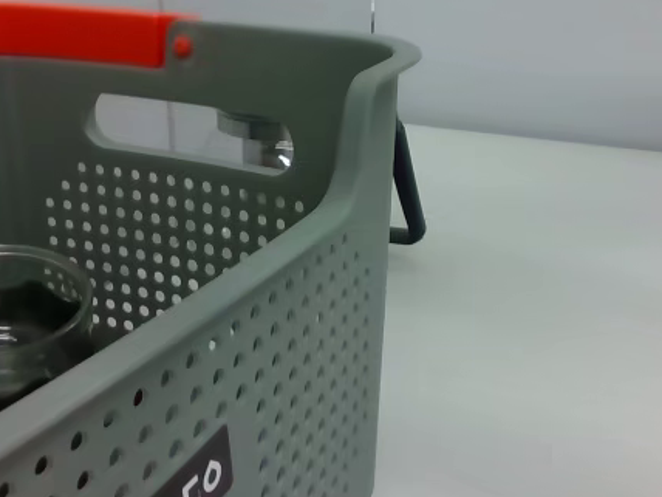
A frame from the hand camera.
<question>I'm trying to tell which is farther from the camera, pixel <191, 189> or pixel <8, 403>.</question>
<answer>Pixel <191, 189>, it's more distant.</answer>
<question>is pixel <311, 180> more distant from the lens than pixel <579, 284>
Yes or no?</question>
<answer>No</answer>
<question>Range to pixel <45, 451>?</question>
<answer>The camera is 19.6cm from pixel <45, 451>.</answer>
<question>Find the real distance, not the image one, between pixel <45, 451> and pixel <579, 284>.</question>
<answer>Close to 47.0cm.</answer>
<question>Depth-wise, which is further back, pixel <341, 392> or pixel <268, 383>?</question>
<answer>Pixel <341, 392> is further.</answer>
